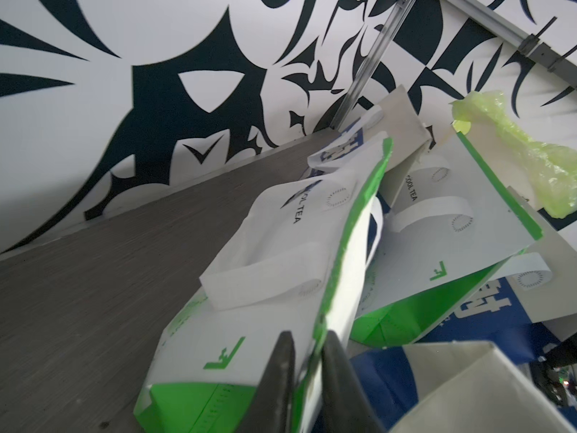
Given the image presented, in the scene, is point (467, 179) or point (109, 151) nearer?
point (467, 179)

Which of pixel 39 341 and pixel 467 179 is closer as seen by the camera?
pixel 39 341

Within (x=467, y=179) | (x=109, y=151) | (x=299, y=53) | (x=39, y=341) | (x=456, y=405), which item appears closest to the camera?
(x=456, y=405)

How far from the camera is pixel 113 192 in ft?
1.136

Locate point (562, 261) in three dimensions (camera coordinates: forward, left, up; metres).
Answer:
(0.267, -0.326, -0.051)

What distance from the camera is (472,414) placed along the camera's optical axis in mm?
97

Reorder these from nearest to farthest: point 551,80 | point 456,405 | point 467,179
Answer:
point 456,405, point 467,179, point 551,80

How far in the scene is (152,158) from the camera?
35.9 cm

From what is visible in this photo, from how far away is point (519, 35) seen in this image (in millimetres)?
540

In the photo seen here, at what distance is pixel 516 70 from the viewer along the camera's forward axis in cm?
57.9

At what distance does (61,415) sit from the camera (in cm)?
22.1

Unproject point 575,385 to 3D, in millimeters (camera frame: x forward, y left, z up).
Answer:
(506, -638, -352)

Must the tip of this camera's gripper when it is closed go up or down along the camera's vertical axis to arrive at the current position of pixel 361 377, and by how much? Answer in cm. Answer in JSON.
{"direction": "down", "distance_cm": 7.4}

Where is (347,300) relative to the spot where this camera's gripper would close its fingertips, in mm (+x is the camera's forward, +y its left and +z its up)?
(15, -21, 12)

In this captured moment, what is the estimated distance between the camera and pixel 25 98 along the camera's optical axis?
0.722ft

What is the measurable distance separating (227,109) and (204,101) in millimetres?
54

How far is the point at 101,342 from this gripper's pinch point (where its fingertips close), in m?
0.260

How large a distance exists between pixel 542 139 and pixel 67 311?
1.011 metres

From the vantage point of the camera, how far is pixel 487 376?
0.096 m

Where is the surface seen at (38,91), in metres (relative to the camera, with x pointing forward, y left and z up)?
(0.224, 0.218, 0.102)

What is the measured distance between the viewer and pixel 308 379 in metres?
0.077

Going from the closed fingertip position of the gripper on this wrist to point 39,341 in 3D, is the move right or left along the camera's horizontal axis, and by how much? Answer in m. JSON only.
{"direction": "left", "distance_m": 0.235}

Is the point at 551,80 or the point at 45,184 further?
the point at 551,80

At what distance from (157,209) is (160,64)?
18.3 cm

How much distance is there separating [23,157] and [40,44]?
101mm

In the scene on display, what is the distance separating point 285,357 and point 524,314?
13.68 inches

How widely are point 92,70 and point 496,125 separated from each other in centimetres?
59.1
